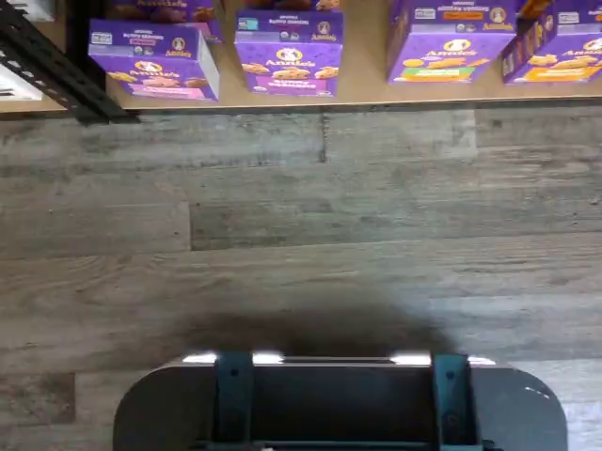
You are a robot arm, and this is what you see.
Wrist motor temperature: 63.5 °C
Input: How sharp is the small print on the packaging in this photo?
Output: The small print is blurry and hard to read.
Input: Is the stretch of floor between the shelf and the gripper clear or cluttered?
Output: Clear
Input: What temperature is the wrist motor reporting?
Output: 63.5 °C
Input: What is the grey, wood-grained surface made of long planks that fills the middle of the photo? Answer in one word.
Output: Floor
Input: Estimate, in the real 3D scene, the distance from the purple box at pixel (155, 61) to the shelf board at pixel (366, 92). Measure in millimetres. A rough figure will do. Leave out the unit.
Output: 351
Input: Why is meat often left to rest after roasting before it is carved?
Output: Resting helps the meat hold on to its juices when it is cut.
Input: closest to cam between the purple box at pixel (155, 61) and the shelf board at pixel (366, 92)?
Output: purple box
